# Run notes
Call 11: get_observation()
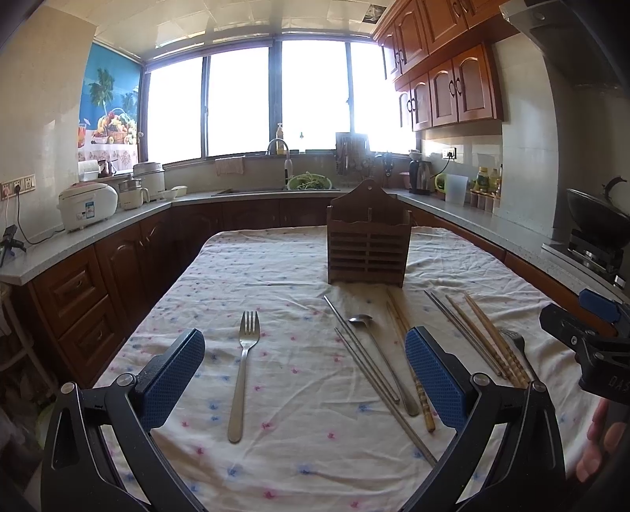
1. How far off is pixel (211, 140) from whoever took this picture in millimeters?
Roughly 1928 millimetres
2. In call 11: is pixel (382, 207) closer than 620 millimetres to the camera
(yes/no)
Yes
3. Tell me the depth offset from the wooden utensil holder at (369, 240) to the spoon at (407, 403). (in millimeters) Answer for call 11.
Roughly -210 millimetres
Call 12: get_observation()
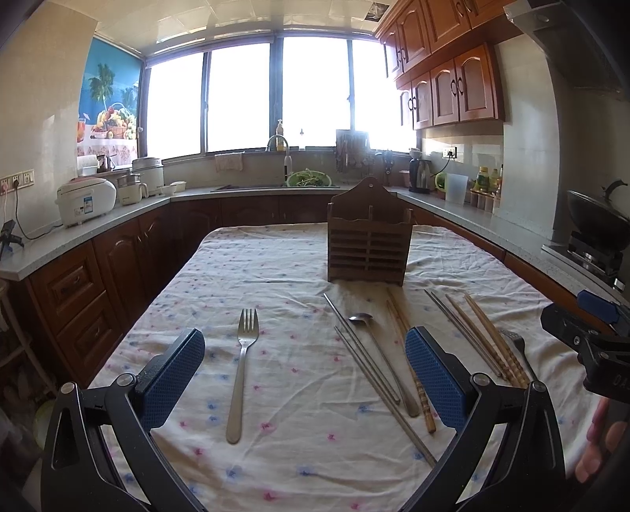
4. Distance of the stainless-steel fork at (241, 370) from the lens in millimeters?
Roughly 239 millimetres
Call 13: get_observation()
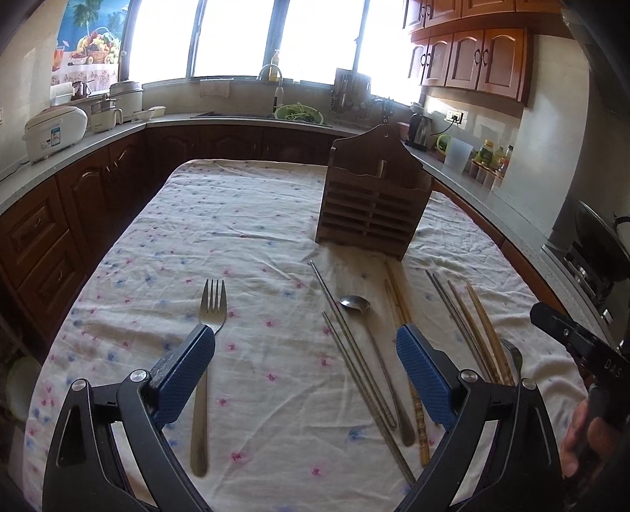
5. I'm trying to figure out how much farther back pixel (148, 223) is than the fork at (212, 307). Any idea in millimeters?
Roughly 100 millimetres
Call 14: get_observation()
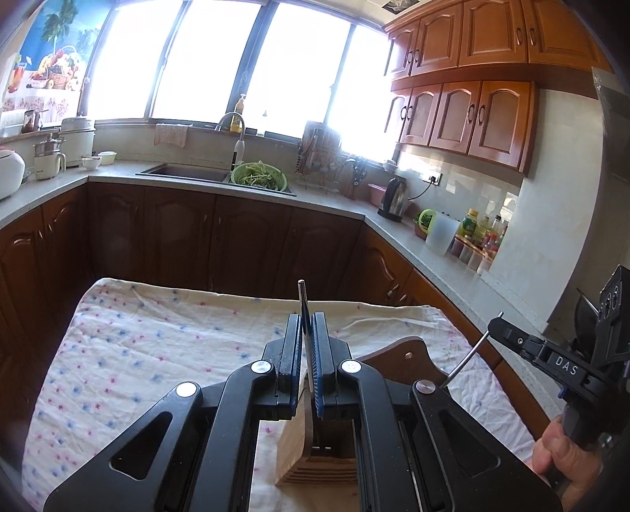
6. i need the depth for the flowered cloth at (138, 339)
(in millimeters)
Roughly 284 millimetres
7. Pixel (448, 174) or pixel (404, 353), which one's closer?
Pixel (404, 353)
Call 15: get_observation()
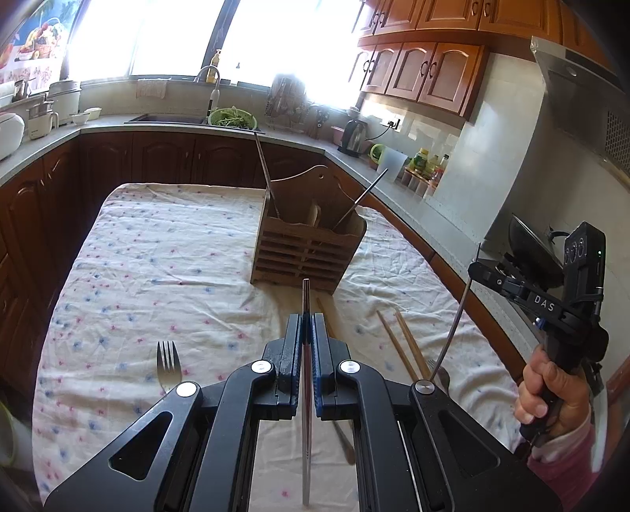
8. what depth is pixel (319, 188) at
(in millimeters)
Roughly 360 millimetres
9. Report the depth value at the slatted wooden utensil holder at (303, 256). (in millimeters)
Roughly 355 millimetres
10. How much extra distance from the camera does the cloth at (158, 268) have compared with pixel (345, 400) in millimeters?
Roughly 266 millimetres
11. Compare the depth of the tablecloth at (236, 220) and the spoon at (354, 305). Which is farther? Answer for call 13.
The tablecloth
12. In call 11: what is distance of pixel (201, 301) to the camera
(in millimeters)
Roughly 381 millimetres
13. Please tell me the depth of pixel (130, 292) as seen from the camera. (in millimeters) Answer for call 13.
Roughly 226 millimetres
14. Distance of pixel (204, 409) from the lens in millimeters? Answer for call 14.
Roughly 64 millimetres
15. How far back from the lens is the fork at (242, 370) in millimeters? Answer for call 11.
Roughly 246 millimetres
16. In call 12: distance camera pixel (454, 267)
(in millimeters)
Roughly 481 millimetres
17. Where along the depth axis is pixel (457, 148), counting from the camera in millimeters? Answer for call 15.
Roughly 850 millimetres
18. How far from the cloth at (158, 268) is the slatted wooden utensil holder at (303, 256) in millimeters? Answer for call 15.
Roughly 227 millimetres
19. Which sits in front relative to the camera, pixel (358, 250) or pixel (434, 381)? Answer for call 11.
Pixel (434, 381)
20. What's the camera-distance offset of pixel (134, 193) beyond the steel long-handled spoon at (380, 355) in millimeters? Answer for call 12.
Roughly 960 millimetres
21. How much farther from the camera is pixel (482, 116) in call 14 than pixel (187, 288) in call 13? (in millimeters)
467 millimetres
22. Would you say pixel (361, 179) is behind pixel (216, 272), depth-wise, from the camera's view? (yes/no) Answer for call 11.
Yes
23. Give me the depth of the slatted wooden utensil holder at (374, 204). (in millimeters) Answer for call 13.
Roughly 316 millimetres
